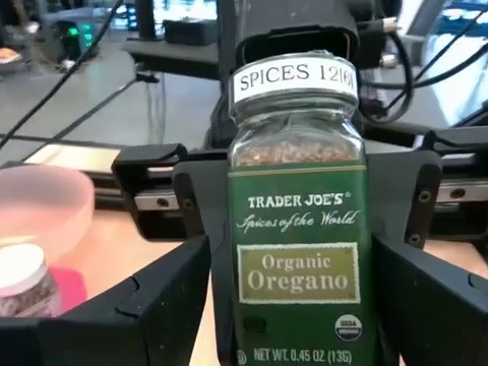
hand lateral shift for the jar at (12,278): left 18.9 centimetres
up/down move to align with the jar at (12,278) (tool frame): down 9.1 centimetres
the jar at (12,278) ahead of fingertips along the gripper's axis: 10.6 centimetres
